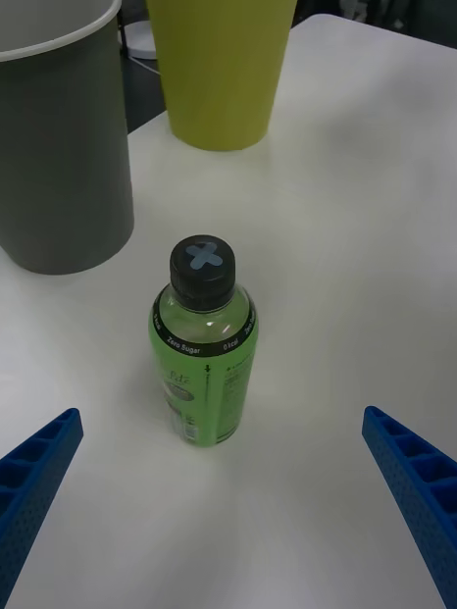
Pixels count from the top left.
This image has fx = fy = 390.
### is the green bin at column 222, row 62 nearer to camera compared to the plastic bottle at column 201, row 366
no

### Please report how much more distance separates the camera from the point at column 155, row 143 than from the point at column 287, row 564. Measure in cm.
29.9 cm

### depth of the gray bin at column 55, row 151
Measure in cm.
31.1 cm

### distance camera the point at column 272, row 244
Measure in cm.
46.7 cm

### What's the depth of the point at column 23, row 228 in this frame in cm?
36.7 cm

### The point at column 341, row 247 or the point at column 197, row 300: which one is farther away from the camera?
the point at column 341, row 247

